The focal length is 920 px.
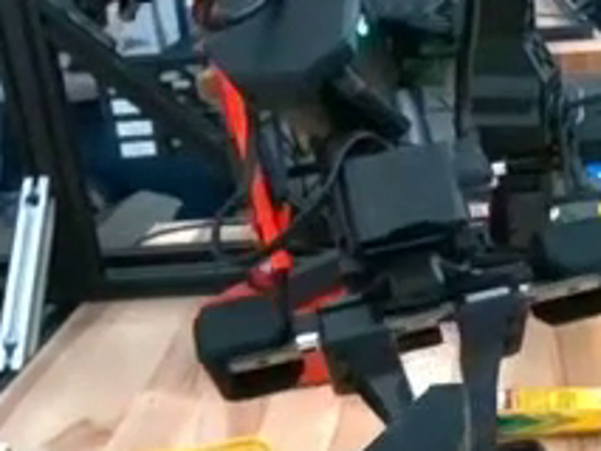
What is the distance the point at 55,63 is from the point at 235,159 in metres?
0.17

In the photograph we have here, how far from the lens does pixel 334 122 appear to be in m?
0.40

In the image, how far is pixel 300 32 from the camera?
372mm

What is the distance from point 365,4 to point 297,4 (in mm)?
45

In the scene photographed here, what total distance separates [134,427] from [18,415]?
0.08 m

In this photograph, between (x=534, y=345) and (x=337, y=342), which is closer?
(x=337, y=342)

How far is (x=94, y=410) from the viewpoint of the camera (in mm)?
608

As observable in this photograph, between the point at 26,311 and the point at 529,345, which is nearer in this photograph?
the point at 529,345

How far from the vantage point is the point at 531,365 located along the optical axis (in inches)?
22.75

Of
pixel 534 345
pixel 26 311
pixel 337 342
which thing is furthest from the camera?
pixel 26 311

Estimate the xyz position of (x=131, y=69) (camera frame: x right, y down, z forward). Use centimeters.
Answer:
(-12.1, -11.5, 72.6)

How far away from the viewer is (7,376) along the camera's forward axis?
2.215ft

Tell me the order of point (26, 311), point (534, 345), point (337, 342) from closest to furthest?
point (337, 342), point (534, 345), point (26, 311)

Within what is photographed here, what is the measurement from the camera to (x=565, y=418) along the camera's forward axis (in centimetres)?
48.9

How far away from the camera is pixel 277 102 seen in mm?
383

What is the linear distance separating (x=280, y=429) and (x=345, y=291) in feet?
0.56

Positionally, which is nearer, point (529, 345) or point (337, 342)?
point (337, 342)

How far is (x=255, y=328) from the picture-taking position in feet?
1.28

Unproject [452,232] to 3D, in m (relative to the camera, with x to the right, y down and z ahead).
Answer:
(0.063, 0.003, 0.373)

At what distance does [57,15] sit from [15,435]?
1.013 ft

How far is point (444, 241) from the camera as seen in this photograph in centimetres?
38.0

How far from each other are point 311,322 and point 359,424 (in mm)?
171

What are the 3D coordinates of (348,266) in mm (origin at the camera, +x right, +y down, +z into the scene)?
(21, 17, 389)
